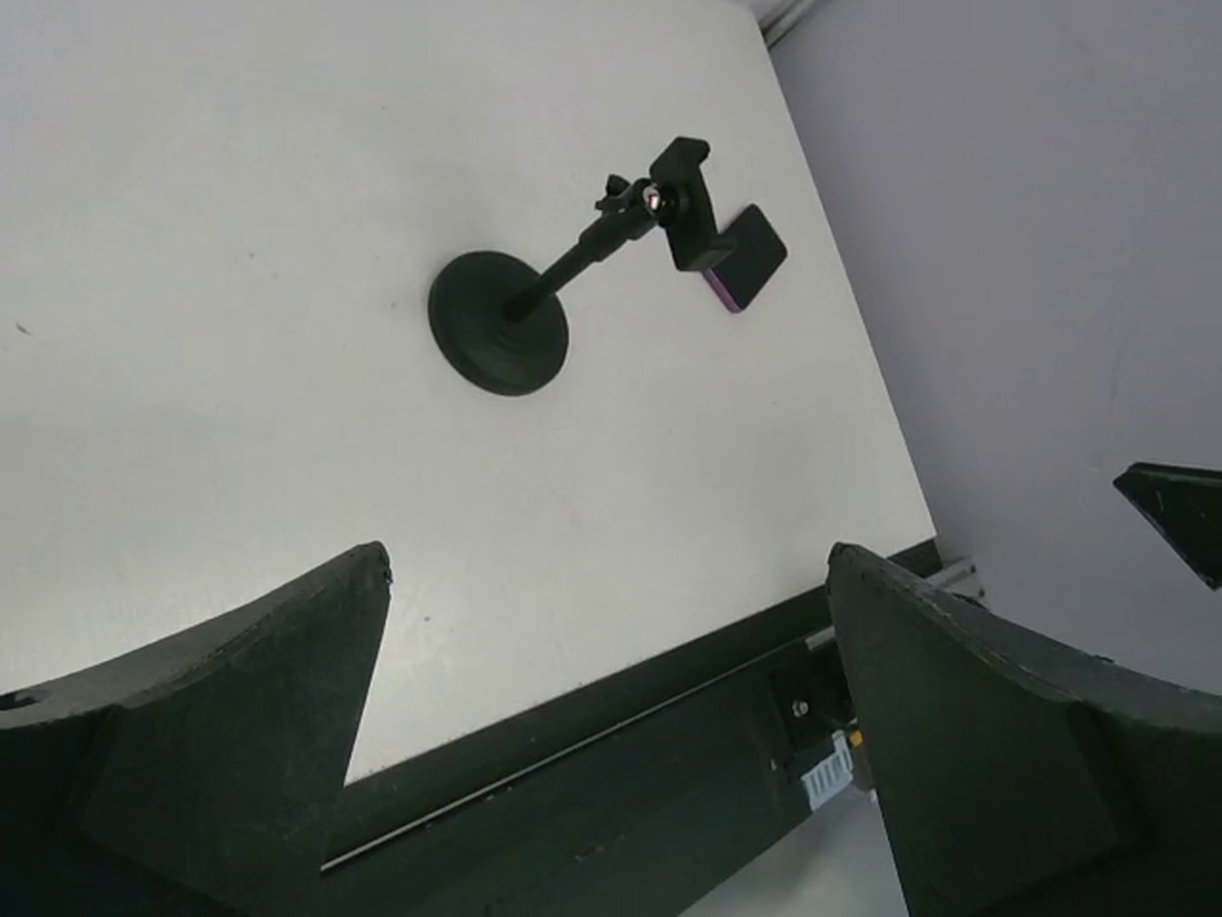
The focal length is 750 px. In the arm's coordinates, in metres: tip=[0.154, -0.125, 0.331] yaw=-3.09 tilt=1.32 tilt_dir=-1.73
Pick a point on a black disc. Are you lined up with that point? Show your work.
Black disc: at (510, 358)
Spot straight below the gripper: (231, 675)
Error right in the image ≈ 0.145 m
Error up in the image ≈ 0.227 m
Image right, in the arm's axes = (cos(yaw), sin(yaw)) = (cos(-3.09), sin(-3.09)) = (-0.999, -0.052)
Image up, in the arm's axes = (-sin(yaw), cos(yaw)) = (0.052, -0.999)
Move = error right * image right + error up * image up = 0.145 * (-0.999, -0.052) + 0.227 * (0.052, -0.999) = (-0.133, -0.234) m
Goal = tip + move = (0.154, -0.125) + (-0.133, -0.234) = (0.021, -0.359) m
Length of the move = sqrt((-0.133)^2 + (-0.234)^2) = 0.269 m
Lined up (within 0.02 m)? 0.269 >= 0.02, so no
